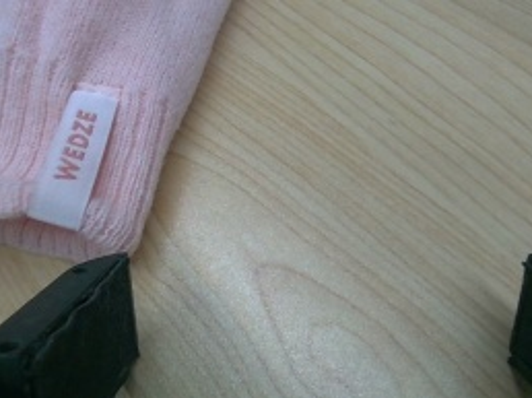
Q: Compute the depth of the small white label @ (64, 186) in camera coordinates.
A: ~9.5 cm.
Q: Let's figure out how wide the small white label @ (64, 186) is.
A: ~1.0 cm.
